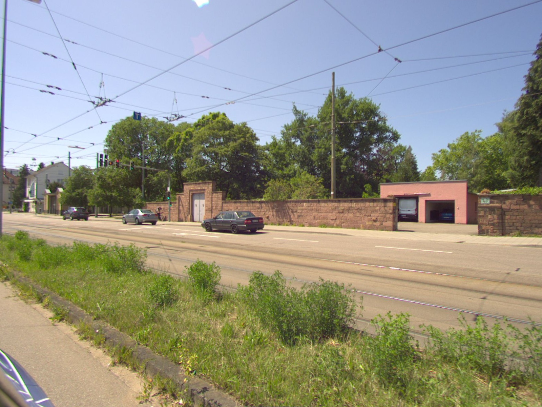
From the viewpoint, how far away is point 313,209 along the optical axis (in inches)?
938

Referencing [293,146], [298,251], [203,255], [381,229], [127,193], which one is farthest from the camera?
[127,193]

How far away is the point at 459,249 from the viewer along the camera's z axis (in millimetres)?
12688

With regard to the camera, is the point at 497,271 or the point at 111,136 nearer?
the point at 497,271

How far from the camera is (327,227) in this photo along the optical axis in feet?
75.4

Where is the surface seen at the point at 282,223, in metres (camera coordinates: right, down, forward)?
(0.89, 1.46, 25.79)

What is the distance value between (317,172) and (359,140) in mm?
6656

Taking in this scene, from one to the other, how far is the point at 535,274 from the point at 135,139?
149 feet

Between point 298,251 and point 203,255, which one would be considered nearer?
point 203,255

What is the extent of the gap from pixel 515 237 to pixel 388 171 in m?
51.9

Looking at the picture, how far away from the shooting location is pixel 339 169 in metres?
42.0

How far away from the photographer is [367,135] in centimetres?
4160

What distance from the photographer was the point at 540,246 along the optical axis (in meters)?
12.6

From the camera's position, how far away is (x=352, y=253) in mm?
12433

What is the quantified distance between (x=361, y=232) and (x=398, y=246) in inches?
228

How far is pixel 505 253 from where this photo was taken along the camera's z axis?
11379 mm

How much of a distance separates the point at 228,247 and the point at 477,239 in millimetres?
11220

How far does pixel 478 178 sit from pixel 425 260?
260ft

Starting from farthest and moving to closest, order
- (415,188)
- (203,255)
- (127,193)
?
(127,193)
(415,188)
(203,255)

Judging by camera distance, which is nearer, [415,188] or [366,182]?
[415,188]

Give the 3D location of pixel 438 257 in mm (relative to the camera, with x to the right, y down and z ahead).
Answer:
(5662, 1759, 11223)

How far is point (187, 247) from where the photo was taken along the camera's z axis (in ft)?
46.6

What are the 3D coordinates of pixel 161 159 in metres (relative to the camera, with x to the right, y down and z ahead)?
(-15.26, -5.91, 47.75)
